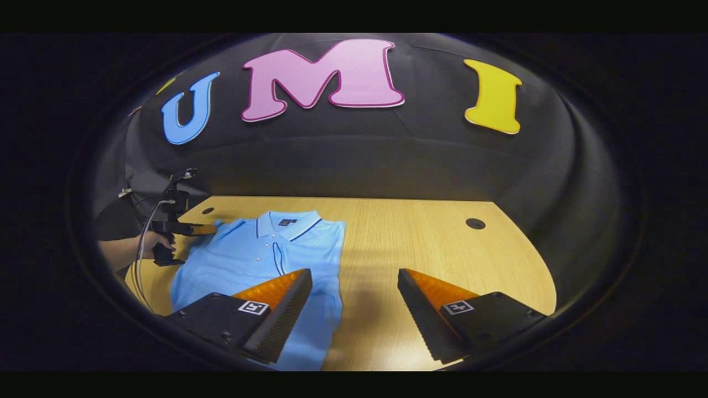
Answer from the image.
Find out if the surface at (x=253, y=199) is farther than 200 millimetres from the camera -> Yes.
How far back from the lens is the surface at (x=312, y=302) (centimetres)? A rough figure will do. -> Depth: 22 centimetres.
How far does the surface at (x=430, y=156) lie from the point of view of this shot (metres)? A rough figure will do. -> It's 0.38 metres away.
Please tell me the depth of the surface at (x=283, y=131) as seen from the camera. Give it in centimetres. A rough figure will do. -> About 35 centimetres from the camera.
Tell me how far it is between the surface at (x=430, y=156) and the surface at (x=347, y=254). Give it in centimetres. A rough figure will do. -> About 34 centimetres, straight-line.
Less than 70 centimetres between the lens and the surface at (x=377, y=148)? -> Yes.
